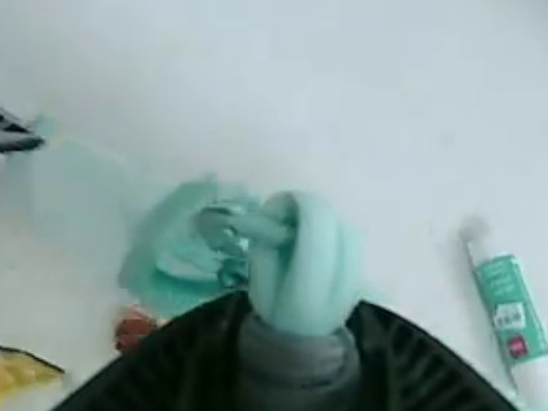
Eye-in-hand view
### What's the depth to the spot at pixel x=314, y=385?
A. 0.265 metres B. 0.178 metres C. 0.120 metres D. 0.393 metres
C

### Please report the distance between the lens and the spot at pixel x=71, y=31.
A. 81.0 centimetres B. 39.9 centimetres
B

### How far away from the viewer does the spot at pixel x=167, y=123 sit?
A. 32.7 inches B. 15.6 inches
B

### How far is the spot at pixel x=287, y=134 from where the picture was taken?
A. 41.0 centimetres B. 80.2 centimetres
A

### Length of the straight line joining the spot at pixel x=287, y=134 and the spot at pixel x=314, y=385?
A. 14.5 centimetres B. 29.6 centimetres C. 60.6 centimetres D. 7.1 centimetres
B

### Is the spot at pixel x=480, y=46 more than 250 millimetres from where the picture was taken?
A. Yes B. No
A

